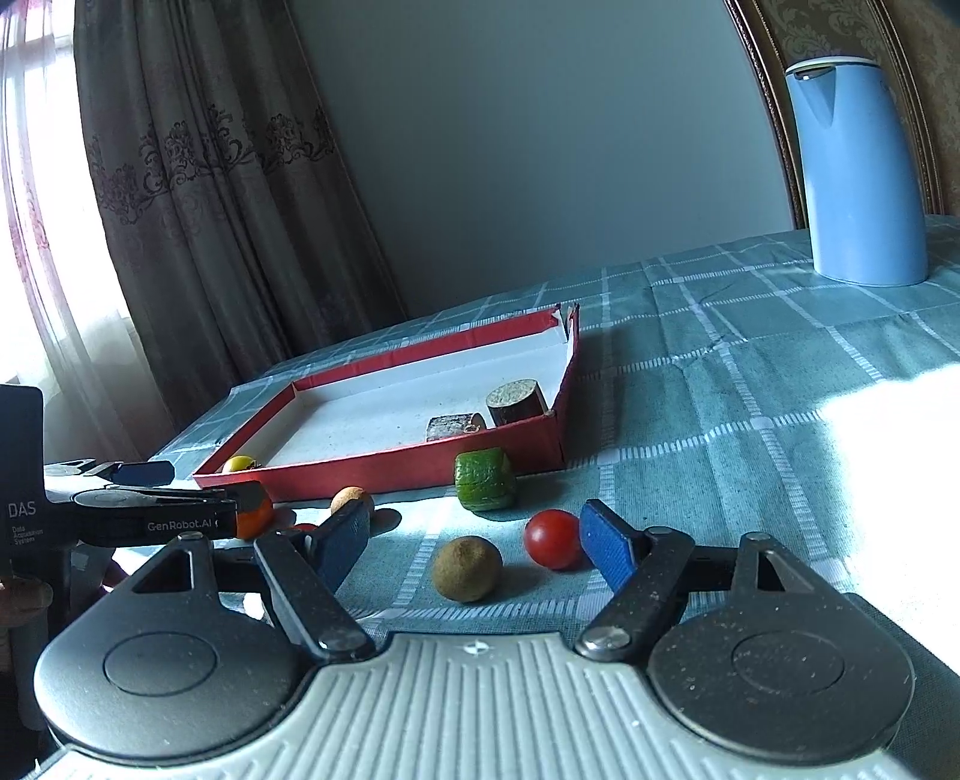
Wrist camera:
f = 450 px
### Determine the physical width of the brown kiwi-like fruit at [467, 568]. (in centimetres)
Looks like 2.9 centimetres.

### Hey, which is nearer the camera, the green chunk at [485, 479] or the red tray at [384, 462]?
The green chunk is closer.

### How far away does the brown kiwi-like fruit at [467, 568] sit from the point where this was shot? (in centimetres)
Depth: 16.7 centimetres.

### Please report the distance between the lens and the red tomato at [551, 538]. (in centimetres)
The depth is 17.0 centimetres.

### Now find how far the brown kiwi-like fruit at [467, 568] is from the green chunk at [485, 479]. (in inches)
The distance is about 2.2 inches.

